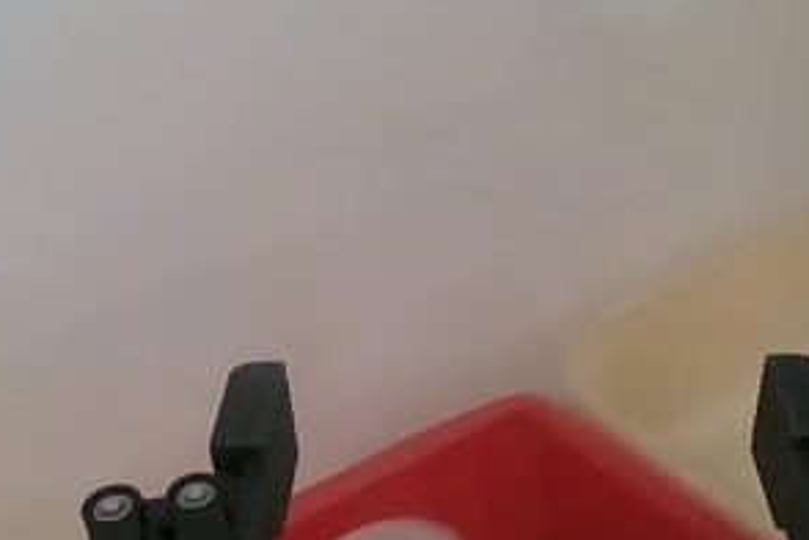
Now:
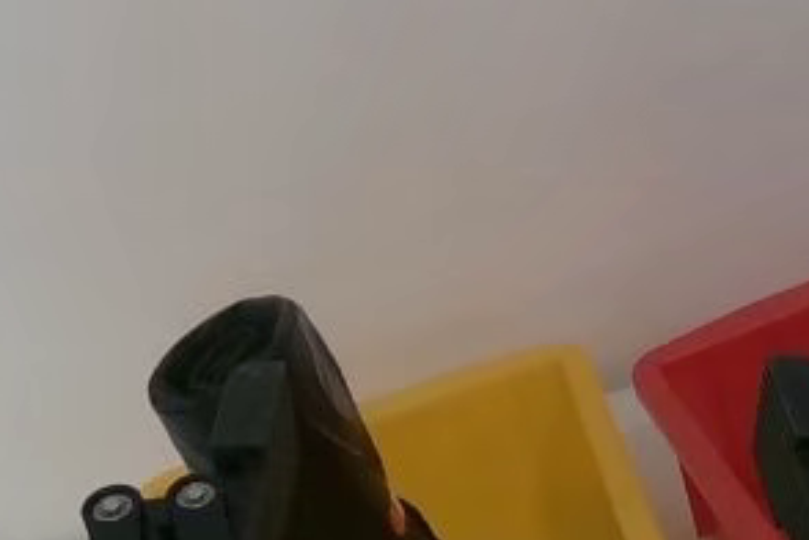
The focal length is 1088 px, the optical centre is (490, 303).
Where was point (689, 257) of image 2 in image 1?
[179, 470]
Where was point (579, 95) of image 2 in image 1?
[49, 312]
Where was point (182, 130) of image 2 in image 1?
out of view
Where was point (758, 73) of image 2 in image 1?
[240, 287]
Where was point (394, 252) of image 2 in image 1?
out of view
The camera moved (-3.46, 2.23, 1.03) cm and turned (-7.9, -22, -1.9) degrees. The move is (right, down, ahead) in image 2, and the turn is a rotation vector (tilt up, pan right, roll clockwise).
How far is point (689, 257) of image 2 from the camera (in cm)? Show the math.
In image 1: (179, 470)
Lens distortion: small
Corrected for the turn = (179, 470) rotated by (7.9, 22, 1.9) degrees = (604, 311)
Disparity in x = 604 - 689 = -85 px
Pixels from centre = 604 - 490 = 114 px
Depth = (focal length * move right - pixels from centre * move ahead) / disparity = (1088 * (-3.46) - 114 * 1.03) / (-85) = (-3764.48 - 117.42) / (-85) = -3881.9 / (-85) = 45.7 cm
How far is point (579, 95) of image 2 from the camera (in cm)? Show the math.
In image 1: (49, 312)
Lens distortion: small
Corrected for the turn = (49, 312) rotated by (7.9, 22, 1.9) degrees = (490, 157)
Disparity in x = 490 - 579 = -89 px
Pixels from centre = 490 - 490 = 0 px
Depth = (focal length * move right - pixels from centre * move ahead) / disparity = (1088 * (-3.46) - 0 * 1.03) / (-89) = (-3764.48 - 0) / (-89) = -3764.48 / (-89) = 42.3 cm
